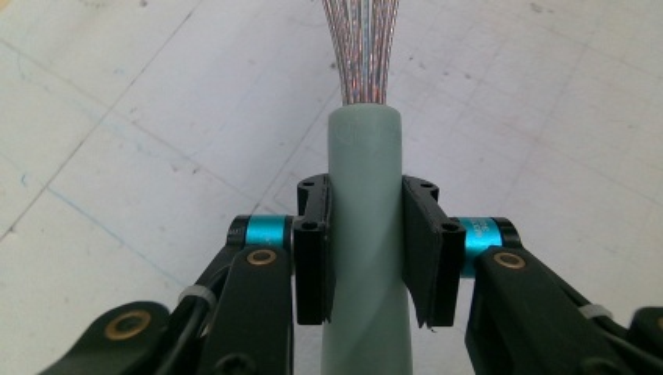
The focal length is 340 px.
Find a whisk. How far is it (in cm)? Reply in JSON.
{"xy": [366, 332], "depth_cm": 8.6}
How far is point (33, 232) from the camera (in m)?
0.210
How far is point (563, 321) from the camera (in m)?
0.054
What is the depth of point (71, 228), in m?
0.210
